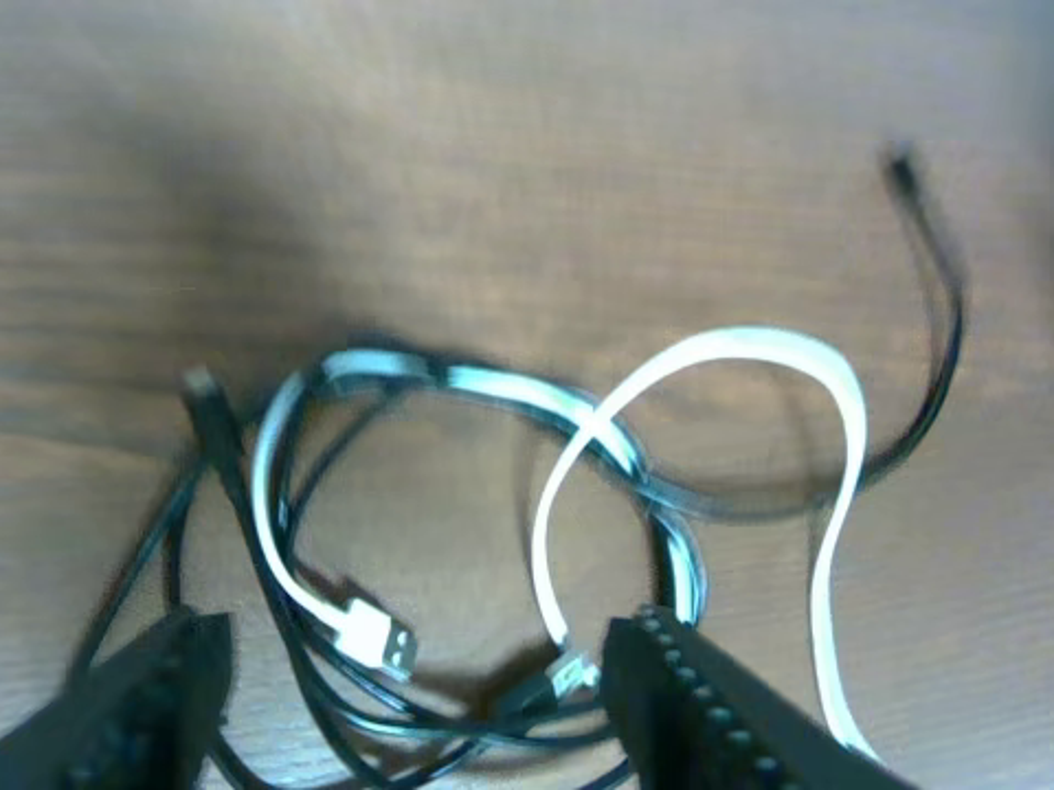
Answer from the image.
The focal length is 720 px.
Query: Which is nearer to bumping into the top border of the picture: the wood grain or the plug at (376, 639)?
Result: the wood grain
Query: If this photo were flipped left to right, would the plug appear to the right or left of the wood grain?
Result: left
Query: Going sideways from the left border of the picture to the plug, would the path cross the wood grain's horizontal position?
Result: yes
